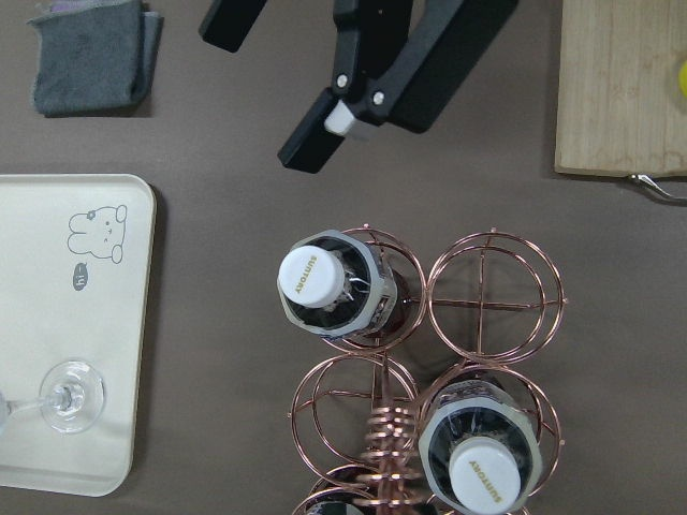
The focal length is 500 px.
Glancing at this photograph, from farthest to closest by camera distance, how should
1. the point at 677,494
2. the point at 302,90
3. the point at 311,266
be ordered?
the point at 302,90 → the point at 677,494 → the point at 311,266

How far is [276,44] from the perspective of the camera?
502 millimetres

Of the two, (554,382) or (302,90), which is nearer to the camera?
(554,382)

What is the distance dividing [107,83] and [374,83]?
0.434 meters

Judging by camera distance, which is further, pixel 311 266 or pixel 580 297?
pixel 580 297

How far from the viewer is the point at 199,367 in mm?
469

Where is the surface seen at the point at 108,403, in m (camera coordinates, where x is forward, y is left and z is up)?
(0.476, 0.224, -0.137)

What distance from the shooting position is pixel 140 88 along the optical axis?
0.510 meters

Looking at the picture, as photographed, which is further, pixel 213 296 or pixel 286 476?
pixel 213 296

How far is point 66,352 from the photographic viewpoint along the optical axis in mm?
490

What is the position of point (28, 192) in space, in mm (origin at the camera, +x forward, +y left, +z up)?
(521, 330, 71)

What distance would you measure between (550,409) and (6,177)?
57.4 centimetres

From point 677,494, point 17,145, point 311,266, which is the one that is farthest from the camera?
point 17,145

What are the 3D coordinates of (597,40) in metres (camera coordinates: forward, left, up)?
(0.438, -0.223, 0.194)

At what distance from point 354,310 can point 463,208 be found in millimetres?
197

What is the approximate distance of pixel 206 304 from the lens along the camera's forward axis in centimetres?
47.7

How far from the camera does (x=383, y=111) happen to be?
0.178m

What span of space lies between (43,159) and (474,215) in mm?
446

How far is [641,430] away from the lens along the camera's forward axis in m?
0.406

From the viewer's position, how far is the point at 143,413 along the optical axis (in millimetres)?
471

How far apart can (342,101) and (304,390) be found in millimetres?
321

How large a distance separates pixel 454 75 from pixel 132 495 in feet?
1.527

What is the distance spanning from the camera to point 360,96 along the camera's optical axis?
0.604ft
